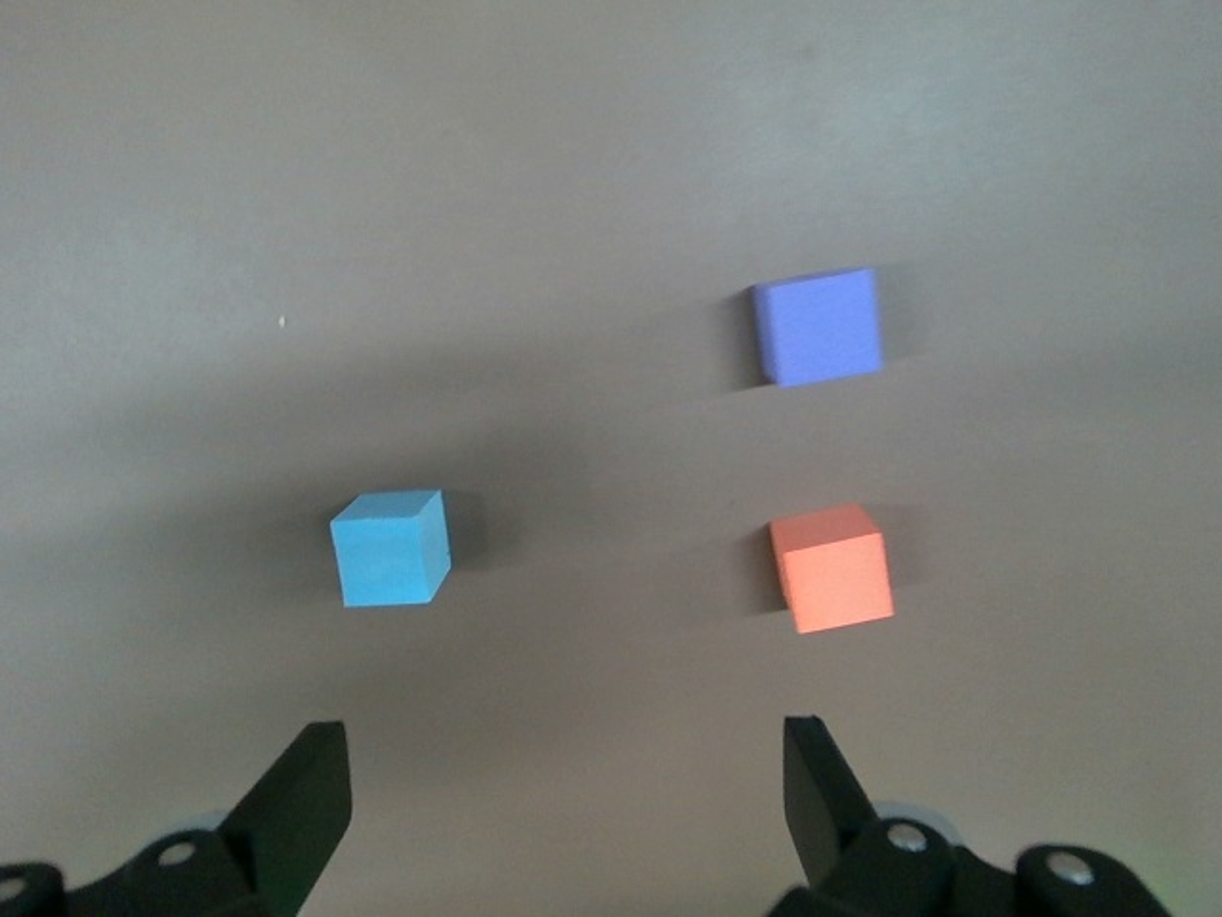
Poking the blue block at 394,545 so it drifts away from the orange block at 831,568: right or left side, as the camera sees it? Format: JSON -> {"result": "right"}
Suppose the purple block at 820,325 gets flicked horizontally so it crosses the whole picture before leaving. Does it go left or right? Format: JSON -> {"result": "left"}
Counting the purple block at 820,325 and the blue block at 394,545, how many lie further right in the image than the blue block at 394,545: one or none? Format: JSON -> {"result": "one"}
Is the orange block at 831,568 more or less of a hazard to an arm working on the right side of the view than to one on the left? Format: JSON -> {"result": "more"}
